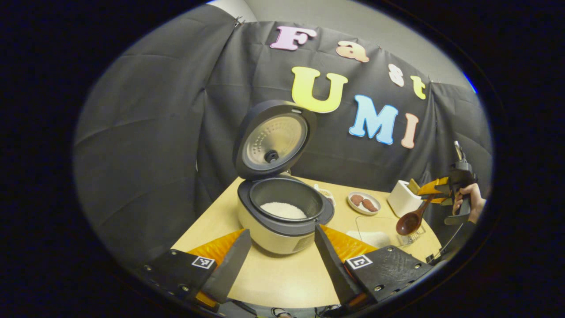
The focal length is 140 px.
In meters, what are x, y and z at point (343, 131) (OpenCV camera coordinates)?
(0.387, -0.232, 0.829)

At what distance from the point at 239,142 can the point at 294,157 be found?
22.5 centimetres

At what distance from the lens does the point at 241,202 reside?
0.35 m

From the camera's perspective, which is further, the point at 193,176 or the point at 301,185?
the point at 193,176

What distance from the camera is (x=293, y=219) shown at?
29.7 cm

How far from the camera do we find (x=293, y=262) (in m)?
0.31

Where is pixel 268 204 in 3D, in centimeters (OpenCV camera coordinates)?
(-5.3, 16.3, 46.8)

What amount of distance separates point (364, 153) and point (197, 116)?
1.15m

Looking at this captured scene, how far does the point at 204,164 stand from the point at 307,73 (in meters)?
0.99

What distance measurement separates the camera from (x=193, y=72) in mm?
537

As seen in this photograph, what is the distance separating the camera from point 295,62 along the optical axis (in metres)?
0.69

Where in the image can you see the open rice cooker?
(282,217)

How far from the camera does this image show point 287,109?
305 millimetres

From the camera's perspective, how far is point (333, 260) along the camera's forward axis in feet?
0.23

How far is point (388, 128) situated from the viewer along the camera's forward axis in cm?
78.4

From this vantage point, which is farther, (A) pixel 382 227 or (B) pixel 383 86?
(B) pixel 383 86

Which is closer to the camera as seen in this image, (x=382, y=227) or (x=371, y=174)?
(x=382, y=227)

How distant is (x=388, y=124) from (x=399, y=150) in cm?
26.2
